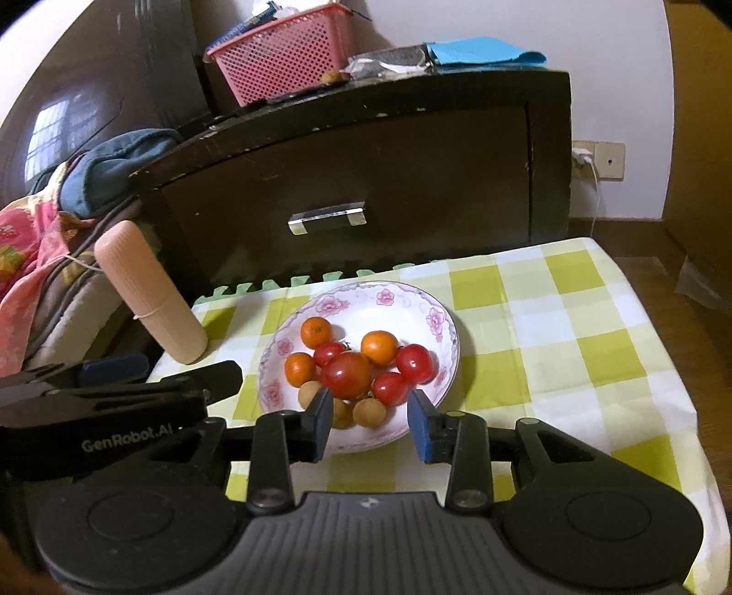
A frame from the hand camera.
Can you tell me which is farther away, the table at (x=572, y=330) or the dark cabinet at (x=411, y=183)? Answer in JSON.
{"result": "dark cabinet"}
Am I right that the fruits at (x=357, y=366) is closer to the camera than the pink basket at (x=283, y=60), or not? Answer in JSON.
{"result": true}
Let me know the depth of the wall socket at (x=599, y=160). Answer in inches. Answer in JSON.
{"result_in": 22.6}
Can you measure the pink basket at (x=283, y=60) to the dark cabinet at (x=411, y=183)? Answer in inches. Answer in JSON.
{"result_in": 13.7}
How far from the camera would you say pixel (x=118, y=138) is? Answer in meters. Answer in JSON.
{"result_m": 0.381}
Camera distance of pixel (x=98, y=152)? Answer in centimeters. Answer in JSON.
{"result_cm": 35.1}
